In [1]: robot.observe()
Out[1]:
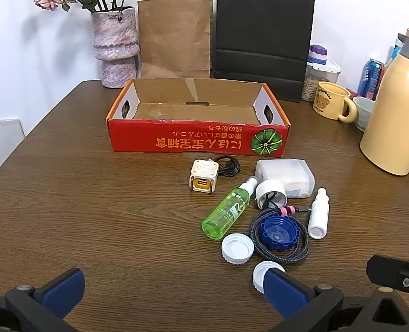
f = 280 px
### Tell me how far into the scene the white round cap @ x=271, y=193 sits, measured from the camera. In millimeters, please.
about 409 mm

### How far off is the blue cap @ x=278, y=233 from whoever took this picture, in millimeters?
about 362 mm

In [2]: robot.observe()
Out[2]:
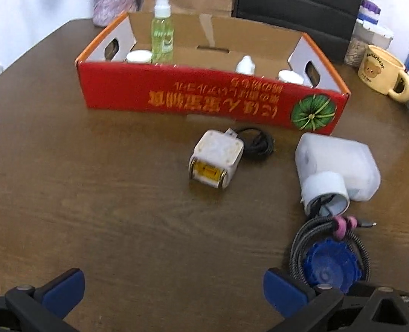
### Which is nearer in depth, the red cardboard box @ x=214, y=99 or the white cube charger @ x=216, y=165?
the white cube charger

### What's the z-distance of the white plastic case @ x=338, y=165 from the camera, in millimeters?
about 262 mm

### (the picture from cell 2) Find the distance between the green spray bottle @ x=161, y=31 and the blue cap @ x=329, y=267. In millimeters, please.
about 365 mm

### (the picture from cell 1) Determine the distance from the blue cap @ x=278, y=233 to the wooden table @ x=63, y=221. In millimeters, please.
about 308 mm

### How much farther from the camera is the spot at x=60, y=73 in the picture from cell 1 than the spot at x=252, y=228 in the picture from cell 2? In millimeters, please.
624 mm

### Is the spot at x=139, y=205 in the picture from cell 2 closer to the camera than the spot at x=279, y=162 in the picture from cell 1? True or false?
true

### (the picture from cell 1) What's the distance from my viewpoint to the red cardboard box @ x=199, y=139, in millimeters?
about 503 mm

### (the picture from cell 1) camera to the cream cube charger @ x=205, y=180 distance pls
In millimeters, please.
about 426 mm

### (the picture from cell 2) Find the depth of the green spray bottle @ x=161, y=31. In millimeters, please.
about 376 mm

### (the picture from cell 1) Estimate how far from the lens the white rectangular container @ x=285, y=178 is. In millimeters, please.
about 420 mm

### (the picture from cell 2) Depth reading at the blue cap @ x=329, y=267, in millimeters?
about 215 mm

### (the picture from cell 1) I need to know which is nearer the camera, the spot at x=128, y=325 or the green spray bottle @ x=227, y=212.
the spot at x=128, y=325

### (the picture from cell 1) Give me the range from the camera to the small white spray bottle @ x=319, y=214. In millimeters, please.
about 384 mm

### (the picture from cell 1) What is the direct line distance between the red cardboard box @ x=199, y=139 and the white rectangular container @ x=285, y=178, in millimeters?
about 171 mm

